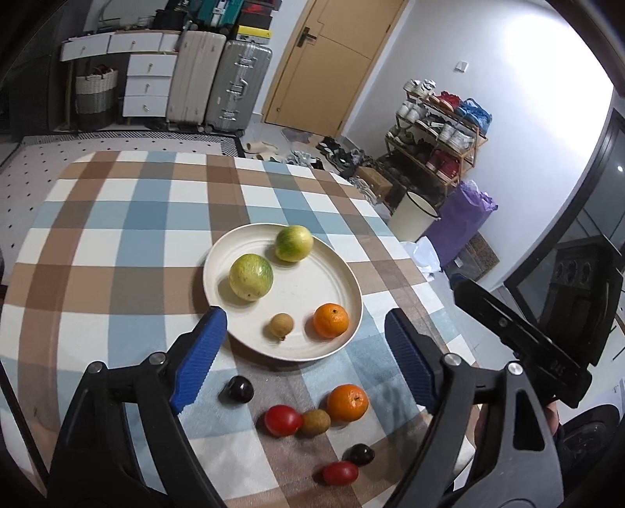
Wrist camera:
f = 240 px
Using a camera frame where z increases straight out from the lens, is the z value of the green fruit at (250, 276) smaller than that of the red tomato at (283, 420)?
No.
When packing a bag, which of the dark fruit at (239, 389) or the green fruit at (250, 276) is the bulkier item to fit in?
The green fruit.
To stretch a string straight from the camera to one object, which needs the longer string, the green fruit at (250, 276) or the red tomato at (283, 420)?
The green fruit.
